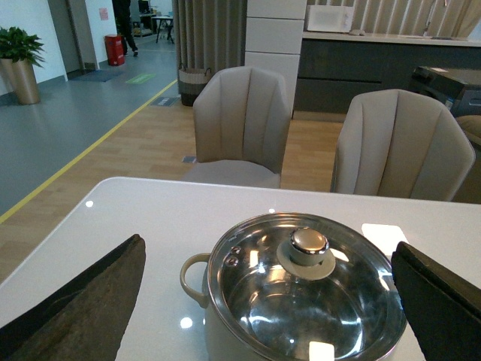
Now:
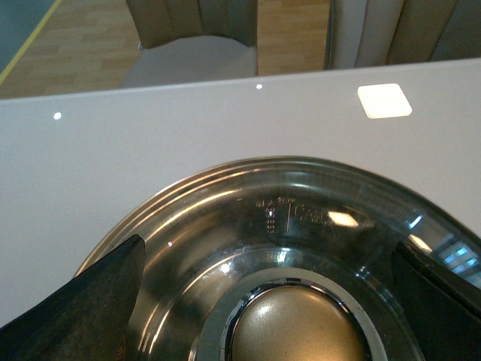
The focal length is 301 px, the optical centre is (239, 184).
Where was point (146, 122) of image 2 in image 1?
[215, 204]
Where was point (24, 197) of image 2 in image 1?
[139, 232]
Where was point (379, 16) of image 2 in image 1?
[369, 167]
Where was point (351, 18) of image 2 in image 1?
[349, 165]
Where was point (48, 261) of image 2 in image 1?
[155, 266]
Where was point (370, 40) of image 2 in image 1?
[363, 181]
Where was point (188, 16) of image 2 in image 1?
[234, 146]
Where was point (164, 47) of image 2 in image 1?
[212, 163]
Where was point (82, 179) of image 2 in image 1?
[175, 228]
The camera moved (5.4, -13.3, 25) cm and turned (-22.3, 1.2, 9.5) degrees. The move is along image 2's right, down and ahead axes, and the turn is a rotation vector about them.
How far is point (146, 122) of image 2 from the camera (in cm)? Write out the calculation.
In image 1: (215, 204)
Lens distortion: small
Without the rotation = (215, 204) rotated by (22.3, -1.2, -9.5) degrees = (201, 88)
Shift in x = 201 - 146 = 55 px
Pixels from centre = 201 - 239 = -38 px
Depth = (focal length * move right - pixels from centre * move ahead) / shift = (301 * 5.4 - (-38) * 25) / 55 = (1625.4 - (-950)) / 55 = 2575.4 / 55 = 46.8 cm
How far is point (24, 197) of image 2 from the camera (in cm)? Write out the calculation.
In image 1: (139, 232)
Lens distortion: small
Without the rotation = (139, 232) rotated by (22.3, -1.2, -9.5) degrees = (131, 131)
Shift in x = 131 - 24 = 107 px
Pixels from centre = 131 - 239 = -108 px
Depth = (focal length * move right - pixels from centre * move ahead) / shift = (301 * 5.4 - (-108) * 25) / 107 = (1625.4 - (-2700)) / 107 = 4325.4 / 107 = 40.4 cm
